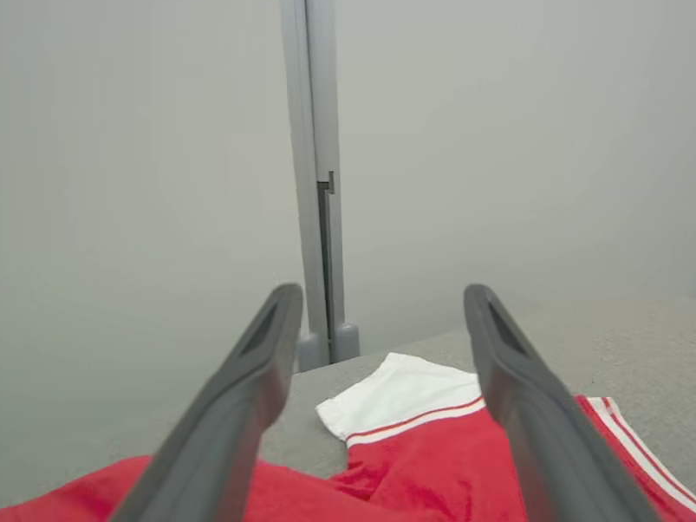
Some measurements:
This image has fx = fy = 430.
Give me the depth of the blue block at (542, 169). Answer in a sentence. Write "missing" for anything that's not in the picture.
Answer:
missing
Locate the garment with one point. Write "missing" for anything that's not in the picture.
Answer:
(416, 495)
